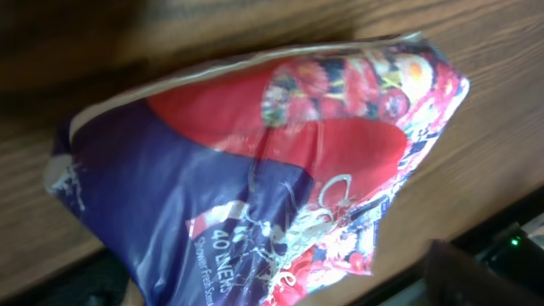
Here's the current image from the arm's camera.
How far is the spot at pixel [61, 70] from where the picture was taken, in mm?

Approx. 89 millimeters.

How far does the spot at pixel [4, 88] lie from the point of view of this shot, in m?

Approx. 0.086 meters.

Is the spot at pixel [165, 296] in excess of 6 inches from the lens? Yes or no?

No.

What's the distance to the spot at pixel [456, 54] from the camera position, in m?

Approx. 0.157 meters.

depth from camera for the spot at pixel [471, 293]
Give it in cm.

Approx. 6.6 centimeters.

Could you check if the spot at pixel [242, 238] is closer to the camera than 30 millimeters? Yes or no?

No.

